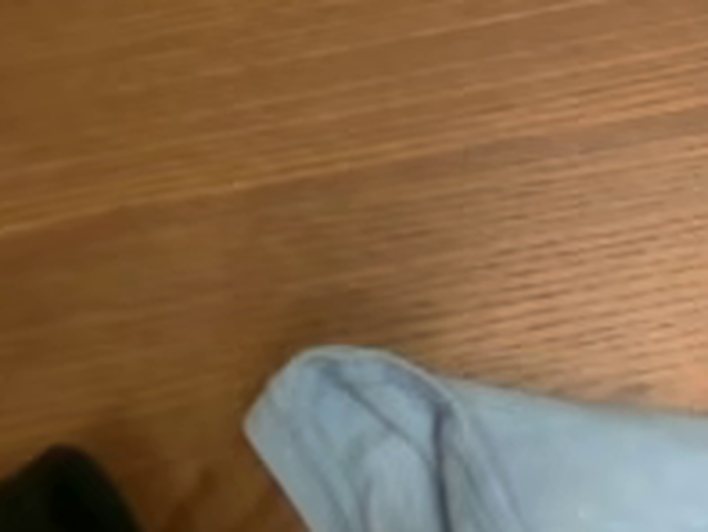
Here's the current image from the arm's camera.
Query: Need depth of pixel 655,512 from the camera. [millimetres] Digits only.
Result: 382
Query: Say the depth of pixel 609,34. [millimetres] Digits only.
Result: 411
Query: Camera distance of pixel 98,415? [millimetres] Digits only.
Result: 411
Query: distance from camera to pixel 296,88? [millimetres] Digits only.
Result: 420
Query: How far does pixel 655,512 sit from pixel 573,224? [millimetres] Digits only.
Result: 103
